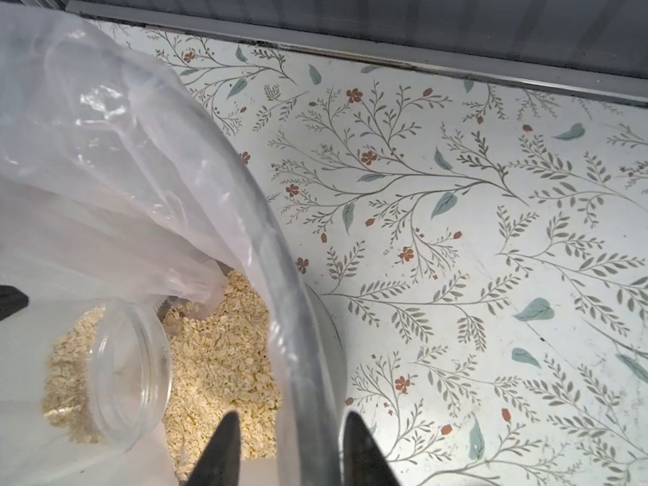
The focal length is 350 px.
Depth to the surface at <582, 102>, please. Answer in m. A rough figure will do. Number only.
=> 0.37
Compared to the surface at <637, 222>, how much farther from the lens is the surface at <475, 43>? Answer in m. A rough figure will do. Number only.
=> 0.06
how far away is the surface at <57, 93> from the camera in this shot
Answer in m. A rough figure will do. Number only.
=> 0.10
